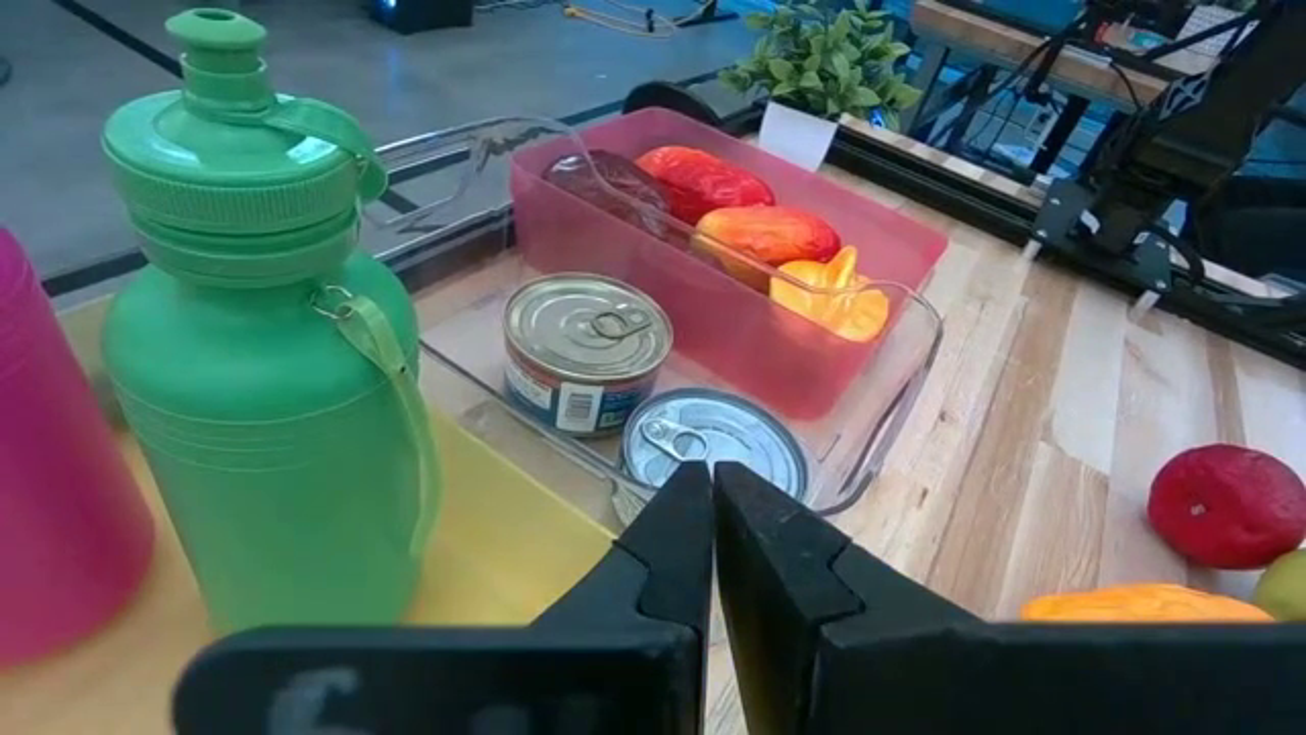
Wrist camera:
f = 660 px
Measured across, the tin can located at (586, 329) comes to 8.1 cm.
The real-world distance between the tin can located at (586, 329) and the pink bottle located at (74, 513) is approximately 20.9 cm.
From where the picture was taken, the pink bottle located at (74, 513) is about 20.1 cm away.
